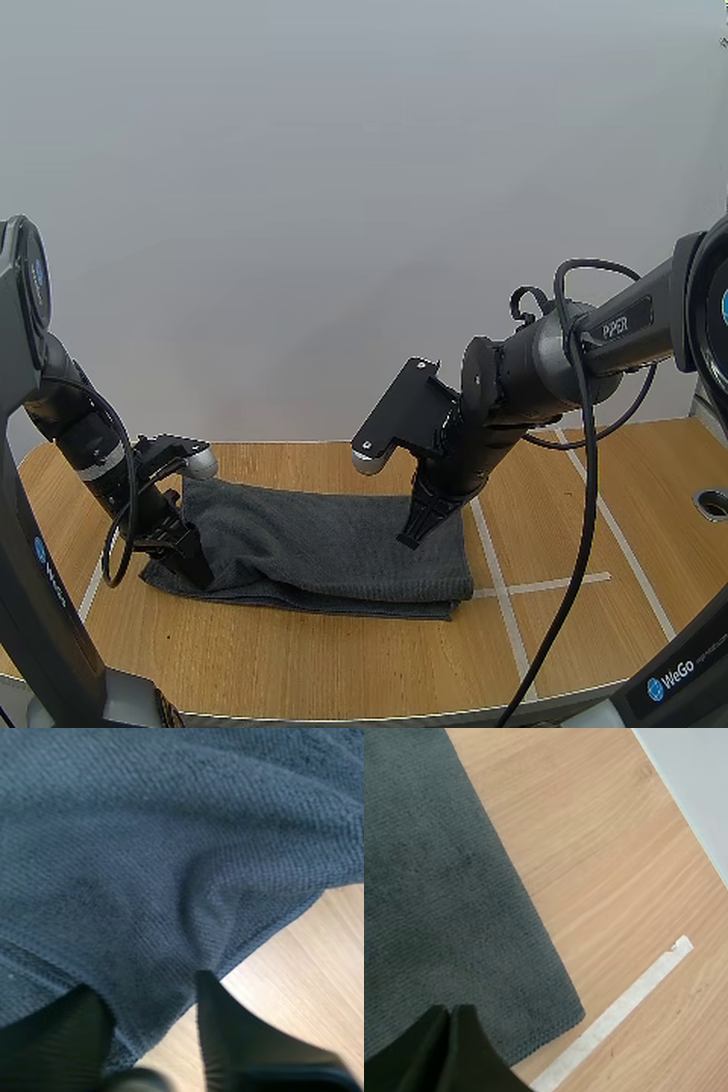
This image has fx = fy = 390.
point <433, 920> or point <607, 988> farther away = point <607, 988>
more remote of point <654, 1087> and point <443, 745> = point <654, 1087>
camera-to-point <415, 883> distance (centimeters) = 18.2
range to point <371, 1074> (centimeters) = 6.7
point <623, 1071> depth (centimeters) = 23.2
